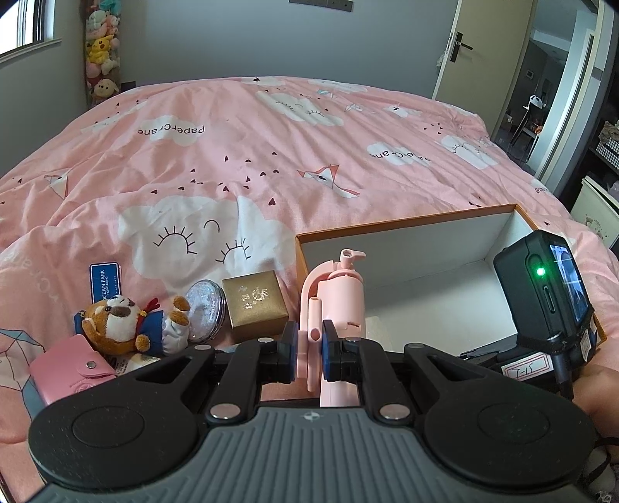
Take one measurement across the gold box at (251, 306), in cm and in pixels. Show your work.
Physical size: about 5.6 cm
Opposite edges: (229, 312), (283, 300)
Size in the image = sqrt((283 - 229)^2 + (312 - 300)^2) = 55 px
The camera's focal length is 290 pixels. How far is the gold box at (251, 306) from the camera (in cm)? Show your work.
Distance = focal length * physical size / size in the image = 290 * 5.6 / 55 = 29.5 cm
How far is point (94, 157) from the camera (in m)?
0.46
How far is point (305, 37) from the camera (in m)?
1.53
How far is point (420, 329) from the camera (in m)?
0.32
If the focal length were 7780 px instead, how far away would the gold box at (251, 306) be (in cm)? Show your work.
Distance = focal length * physical size / size in the image = 7780 * 5.6 / 55 = 792.1 cm
